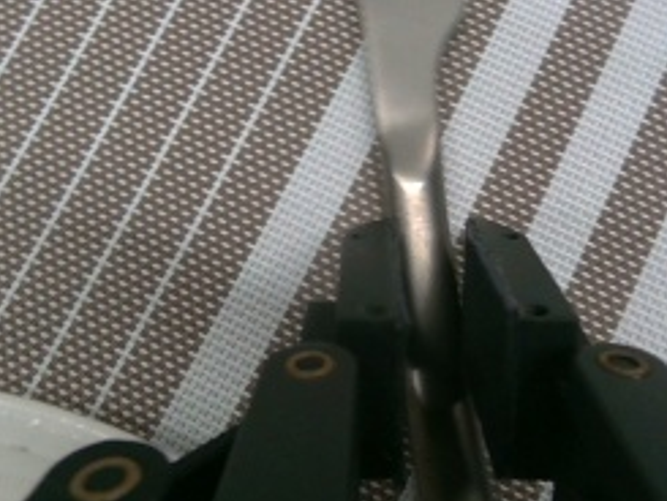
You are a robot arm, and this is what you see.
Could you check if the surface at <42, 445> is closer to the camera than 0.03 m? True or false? false
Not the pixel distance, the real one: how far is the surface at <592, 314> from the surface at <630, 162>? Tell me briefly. The 3D distance between the surface at <592, 314> and the surface at <630, 162> comes to 0.030 m.
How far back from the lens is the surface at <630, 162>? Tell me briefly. Relative to the camera, the surface at <630, 162> sits at a depth of 0.109 m.
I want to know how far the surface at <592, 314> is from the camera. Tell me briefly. The distance from the camera to the surface at <592, 314> is 0.106 m.
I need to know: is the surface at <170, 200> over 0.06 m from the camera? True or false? true
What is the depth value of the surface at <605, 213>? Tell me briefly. The z-distance from the camera to the surface at <605, 213> is 0.108 m.
